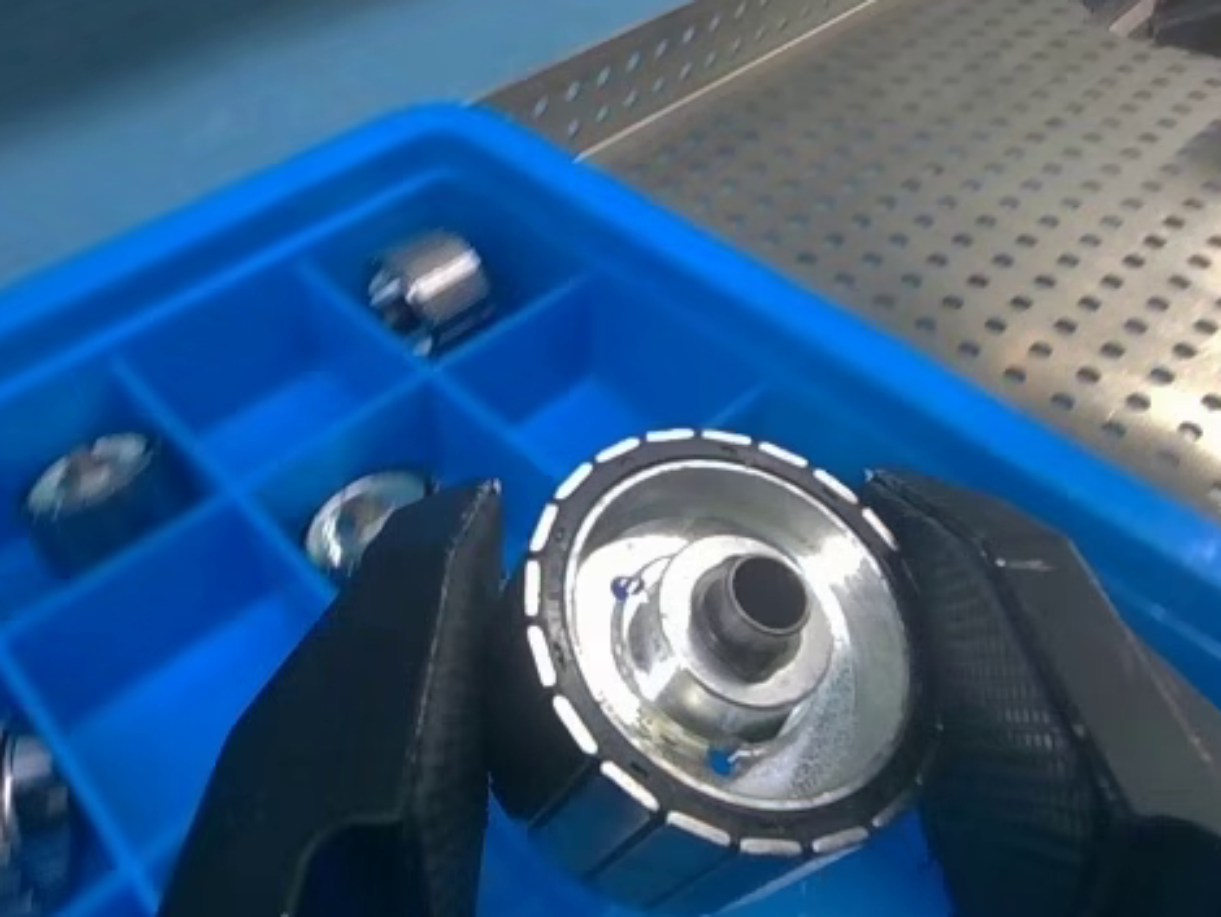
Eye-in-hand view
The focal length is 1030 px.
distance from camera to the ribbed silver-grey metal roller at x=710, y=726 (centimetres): 8.0
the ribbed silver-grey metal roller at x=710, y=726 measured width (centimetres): 3.7
